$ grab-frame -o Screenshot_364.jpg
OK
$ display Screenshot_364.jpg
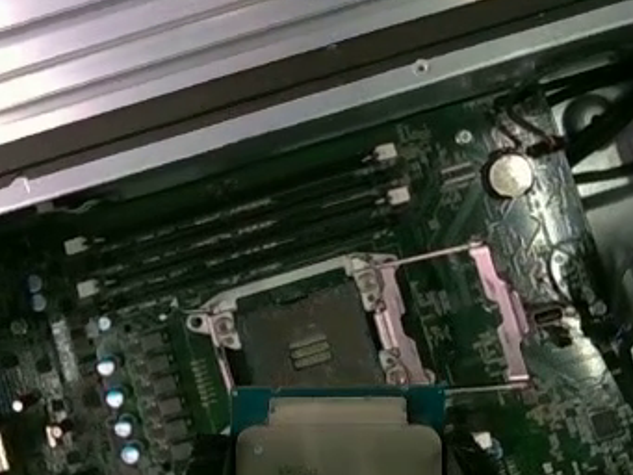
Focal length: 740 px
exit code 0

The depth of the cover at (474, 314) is 349 mm.
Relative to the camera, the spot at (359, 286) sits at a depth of 342 mm.
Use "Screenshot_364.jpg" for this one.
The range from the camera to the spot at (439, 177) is 349 mm.
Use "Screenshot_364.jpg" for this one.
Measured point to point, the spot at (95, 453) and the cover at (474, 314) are 188 mm apart.
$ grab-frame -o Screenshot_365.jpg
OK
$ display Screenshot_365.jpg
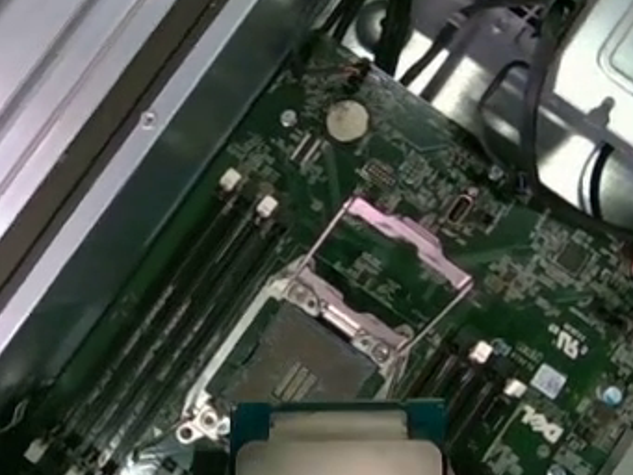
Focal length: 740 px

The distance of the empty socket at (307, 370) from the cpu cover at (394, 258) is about 65 mm.
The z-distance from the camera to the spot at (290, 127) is 346 mm.
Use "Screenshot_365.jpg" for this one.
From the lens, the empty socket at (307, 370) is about 342 mm away.
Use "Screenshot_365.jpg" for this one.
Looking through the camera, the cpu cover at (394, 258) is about 346 mm away.
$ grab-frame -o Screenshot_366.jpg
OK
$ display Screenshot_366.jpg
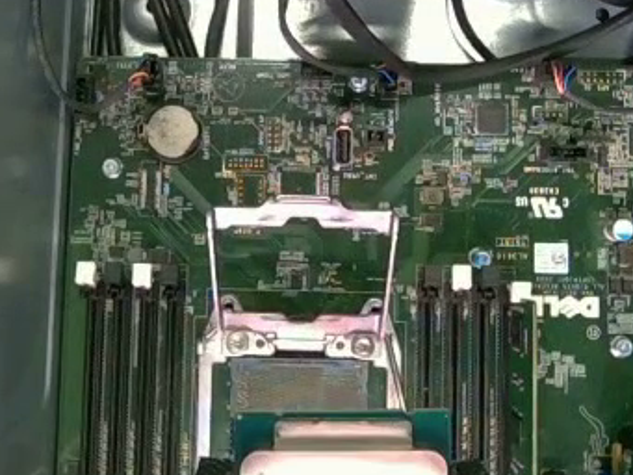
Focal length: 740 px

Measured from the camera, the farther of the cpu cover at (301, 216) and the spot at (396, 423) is the cpu cover at (301, 216).
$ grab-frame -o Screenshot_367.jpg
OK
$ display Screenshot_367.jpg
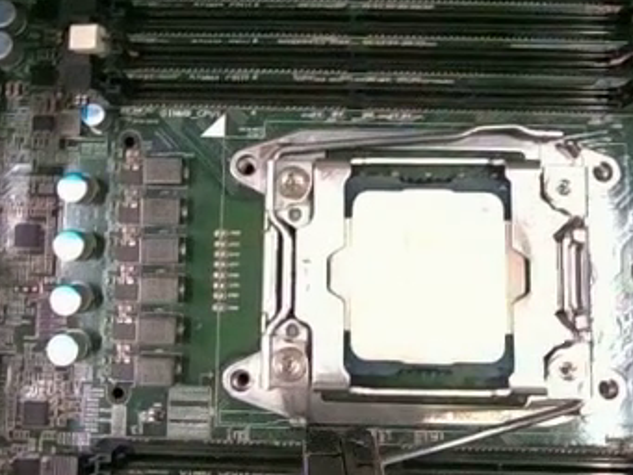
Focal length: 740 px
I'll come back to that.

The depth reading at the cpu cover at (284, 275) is 189 mm.
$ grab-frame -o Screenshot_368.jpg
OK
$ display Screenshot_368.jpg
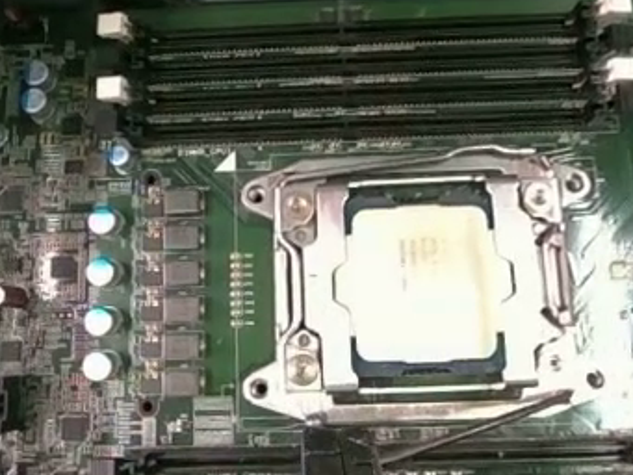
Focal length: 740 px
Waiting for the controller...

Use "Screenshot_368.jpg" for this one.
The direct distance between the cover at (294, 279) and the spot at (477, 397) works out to 60 mm.
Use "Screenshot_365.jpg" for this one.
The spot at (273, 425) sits 149 mm from the camera.
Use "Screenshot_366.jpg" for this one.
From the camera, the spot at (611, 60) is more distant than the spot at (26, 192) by 42 mm.
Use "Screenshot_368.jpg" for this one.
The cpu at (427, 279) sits 208 mm from the camera.
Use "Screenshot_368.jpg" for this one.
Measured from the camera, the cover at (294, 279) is 211 mm away.
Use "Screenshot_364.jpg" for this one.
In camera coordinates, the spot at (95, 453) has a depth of 347 mm.
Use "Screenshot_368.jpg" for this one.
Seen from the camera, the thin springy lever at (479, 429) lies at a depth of 208 mm.
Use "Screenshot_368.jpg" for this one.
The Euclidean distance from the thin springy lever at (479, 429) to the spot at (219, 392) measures 73 mm.
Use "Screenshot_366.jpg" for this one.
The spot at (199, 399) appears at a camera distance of 279 mm.
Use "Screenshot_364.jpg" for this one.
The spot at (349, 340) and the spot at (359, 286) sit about 26 mm from each other.
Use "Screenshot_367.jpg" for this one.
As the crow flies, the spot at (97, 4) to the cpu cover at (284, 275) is 83 mm.
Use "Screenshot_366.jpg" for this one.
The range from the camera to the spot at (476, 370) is 277 mm.
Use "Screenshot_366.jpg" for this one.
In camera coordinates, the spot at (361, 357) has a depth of 275 mm.
